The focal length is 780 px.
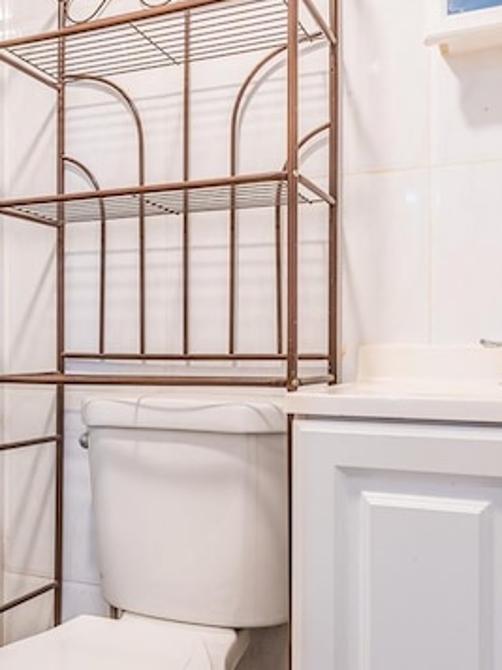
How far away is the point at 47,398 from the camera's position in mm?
1644

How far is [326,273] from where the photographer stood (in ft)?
4.80

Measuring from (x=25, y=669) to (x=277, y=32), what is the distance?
1.19 meters

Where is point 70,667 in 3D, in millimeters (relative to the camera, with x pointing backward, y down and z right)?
(-1003, 457, -249)

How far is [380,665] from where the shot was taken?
843 mm

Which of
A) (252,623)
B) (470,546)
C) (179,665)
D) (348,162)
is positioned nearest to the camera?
(470,546)

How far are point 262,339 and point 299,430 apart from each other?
0.60 m

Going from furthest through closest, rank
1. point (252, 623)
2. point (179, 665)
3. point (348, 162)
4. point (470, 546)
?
point (348, 162) > point (252, 623) > point (179, 665) > point (470, 546)

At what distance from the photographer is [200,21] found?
5.21ft

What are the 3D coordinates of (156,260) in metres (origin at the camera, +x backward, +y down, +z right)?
(-1.59, -0.14, -0.19)

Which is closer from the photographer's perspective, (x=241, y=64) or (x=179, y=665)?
(x=179, y=665)

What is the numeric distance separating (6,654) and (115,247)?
86 centimetres

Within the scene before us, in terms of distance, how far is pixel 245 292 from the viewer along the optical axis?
4.98ft

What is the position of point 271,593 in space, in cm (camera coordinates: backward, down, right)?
(-123, 42, 3)

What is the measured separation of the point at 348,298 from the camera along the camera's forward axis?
1450mm

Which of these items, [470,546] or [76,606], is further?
[76,606]

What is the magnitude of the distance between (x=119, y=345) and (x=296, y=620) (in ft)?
2.77

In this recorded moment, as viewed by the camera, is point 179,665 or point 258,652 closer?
point 179,665

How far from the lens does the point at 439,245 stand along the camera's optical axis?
1.40 metres

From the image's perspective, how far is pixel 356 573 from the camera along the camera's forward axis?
2.85ft

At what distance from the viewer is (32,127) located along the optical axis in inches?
68.8

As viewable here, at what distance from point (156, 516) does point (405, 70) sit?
2.85 ft

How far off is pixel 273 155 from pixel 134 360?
1.50 ft
